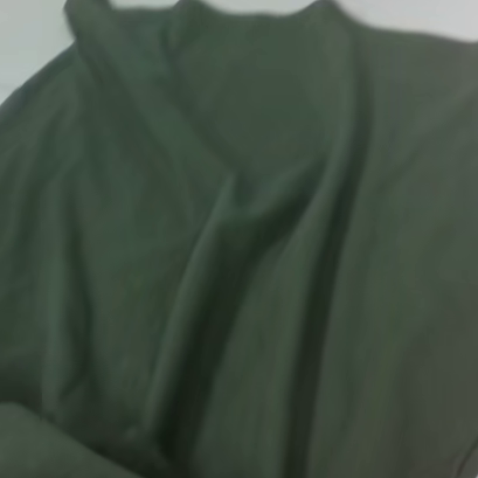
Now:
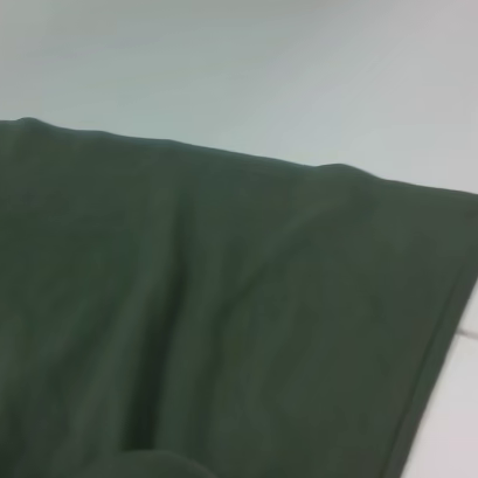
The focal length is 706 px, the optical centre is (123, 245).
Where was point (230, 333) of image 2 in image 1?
[338, 246]
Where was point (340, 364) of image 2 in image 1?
[447, 275]
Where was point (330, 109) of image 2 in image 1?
[444, 12]
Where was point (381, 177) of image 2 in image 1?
out of view
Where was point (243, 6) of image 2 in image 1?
out of view
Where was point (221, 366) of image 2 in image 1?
[329, 277]
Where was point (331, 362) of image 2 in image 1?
[438, 274]
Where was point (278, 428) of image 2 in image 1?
[384, 334]
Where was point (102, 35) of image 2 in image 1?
out of view
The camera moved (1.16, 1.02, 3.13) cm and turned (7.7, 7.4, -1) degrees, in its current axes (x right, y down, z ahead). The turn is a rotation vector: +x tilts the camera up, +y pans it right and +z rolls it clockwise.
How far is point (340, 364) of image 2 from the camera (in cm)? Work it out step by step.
Same point in image 1: (447, 275)
Lens distortion: small
With the camera's turn undone = (447, 275) rotated by (-7.7, -7.4, 1) degrees = (345, 372)
Disparity in y = 372 - 364 = 8 px, too small to triangulate
Estimated depth ~ 37.4 cm
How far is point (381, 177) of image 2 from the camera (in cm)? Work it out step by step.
Same point in image 1: out of view, so can't triangulate
Estimated depth ~ 49.7 cm
